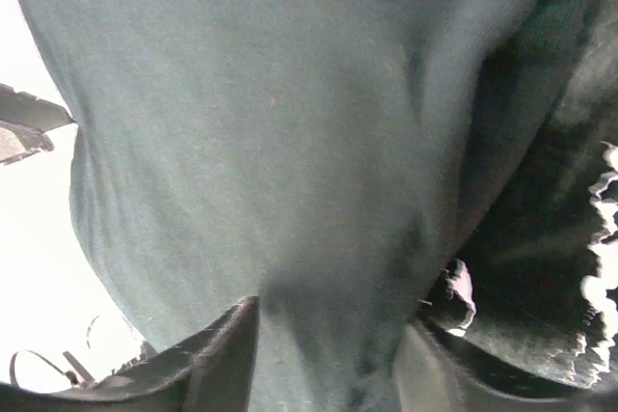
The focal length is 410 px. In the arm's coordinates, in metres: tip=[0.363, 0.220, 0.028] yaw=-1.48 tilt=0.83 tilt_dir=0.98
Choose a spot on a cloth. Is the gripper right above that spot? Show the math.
Cloth: at (301, 155)
Where the gripper would land: (323, 306)
Gap right in the picture ≈ 0.002 m
Gap up in the picture ≈ 0.056 m
Picture right, in the arm's axes = (cos(yaw), sin(yaw)) = (cos(-1.48), sin(-1.48)) = (0.091, -0.996)
Picture up, in the arm's axes = (-sin(yaw), cos(yaw)) = (0.996, 0.091)
Move = gap right * picture right + gap up * picture up = 0.002 * (0.091, -0.996) + 0.056 * (0.996, 0.091) = (0.056, 0.003) m
Goal = tip + move = (0.363, 0.220) + (0.056, 0.003) = (0.419, 0.223) m
Distance to move = sqrt(0.056^2 + 0.003^2) = 0.056 m
Lined up (within 0.02 m)? 0.056 >= 0.02, so no
